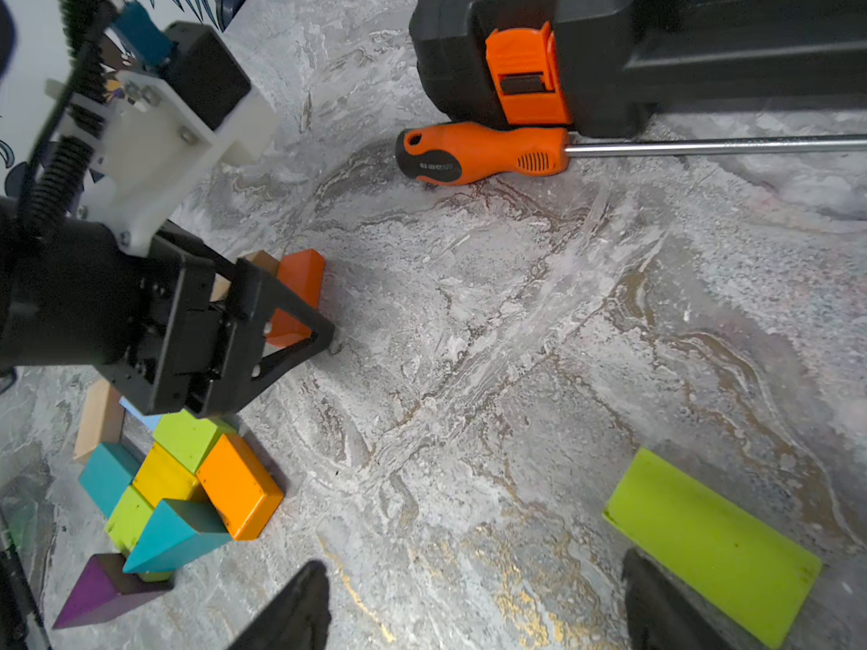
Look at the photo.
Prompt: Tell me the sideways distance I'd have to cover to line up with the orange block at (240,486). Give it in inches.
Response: Estimate: 5 inches left.

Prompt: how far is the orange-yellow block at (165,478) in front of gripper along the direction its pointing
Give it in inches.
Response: Roughly 5 inches ahead of the tips.

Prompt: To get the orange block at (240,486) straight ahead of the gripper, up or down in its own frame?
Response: In the gripper's frame, pointing straight at the orange block at (240,486) requires the gripper to move down.

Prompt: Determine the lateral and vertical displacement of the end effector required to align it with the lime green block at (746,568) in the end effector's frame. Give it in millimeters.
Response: Aligning the claw with the lime green block at (746,568) in the gripper's frame takes 84 millimeters right and 30 millimeters down.

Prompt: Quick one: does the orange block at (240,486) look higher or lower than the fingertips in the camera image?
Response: In the camera image, the orange block at (240,486) appears higher than the fingertips.

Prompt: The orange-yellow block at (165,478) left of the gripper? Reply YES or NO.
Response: YES

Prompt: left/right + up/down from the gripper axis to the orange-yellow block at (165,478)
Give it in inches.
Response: The gripper should go 8 inches left and 4 inches down.

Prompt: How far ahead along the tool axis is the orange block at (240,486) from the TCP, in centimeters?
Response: Something like 11 centimeters.

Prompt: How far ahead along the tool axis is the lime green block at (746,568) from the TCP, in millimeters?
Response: The lime green block at (746,568): 27 millimeters.

